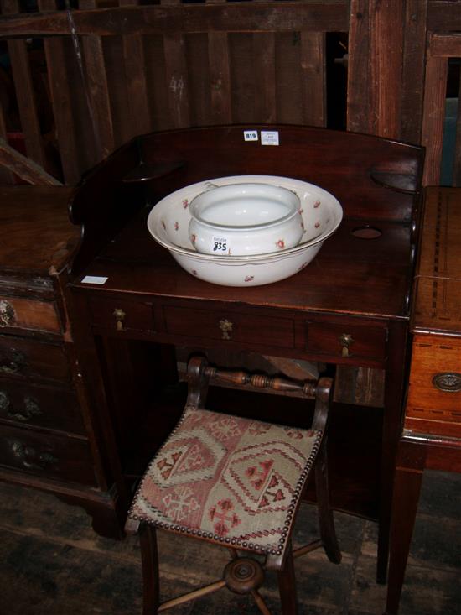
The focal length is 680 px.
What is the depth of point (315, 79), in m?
1.93
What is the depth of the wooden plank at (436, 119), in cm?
186.4
